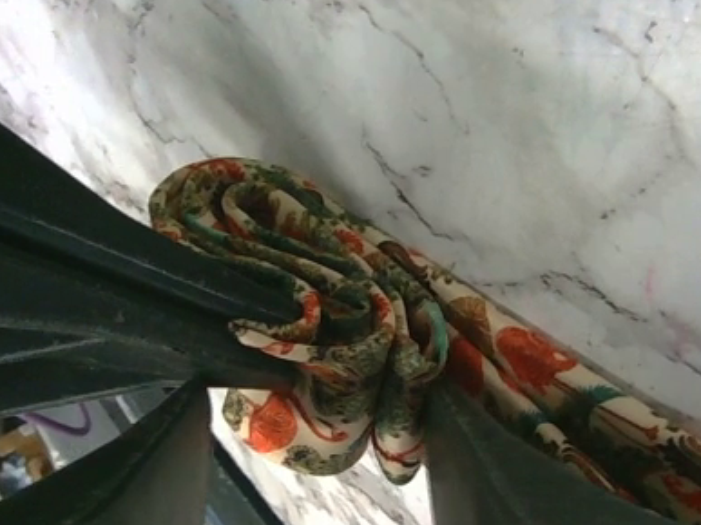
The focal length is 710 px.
The distance between the lens and the surface at (x=685, y=422) is 11.1 centimetres.
Taking the surface at (x=209, y=124) as the reference, the surface at (x=296, y=504) is farther away by 6.7 centimetres.
The camera is separated from the surface at (x=437, y=382) by 13.6 centimetres.
Between the surface at (x=64, y=17) and the surface at (x=292, y=200), the greater distance from the camera belongs to the surface at (x=64, y=17).
From the lens, the surface at (x=172, y=297) is about 12.9 centimetres away.
